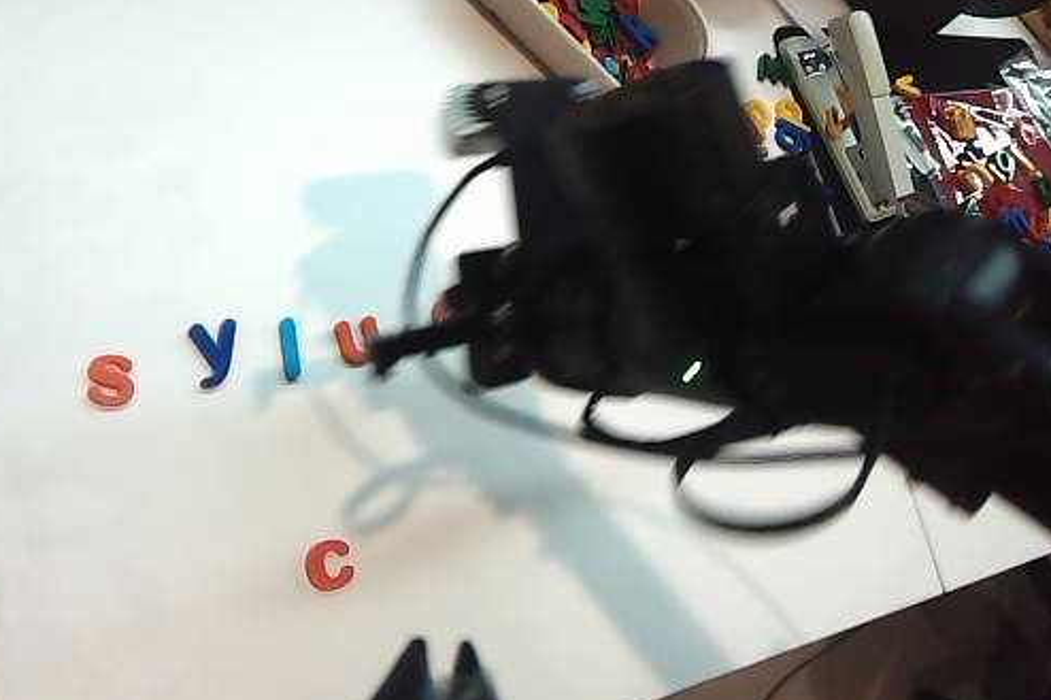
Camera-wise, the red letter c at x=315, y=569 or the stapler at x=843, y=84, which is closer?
red letter c
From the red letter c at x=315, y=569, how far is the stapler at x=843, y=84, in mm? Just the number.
549
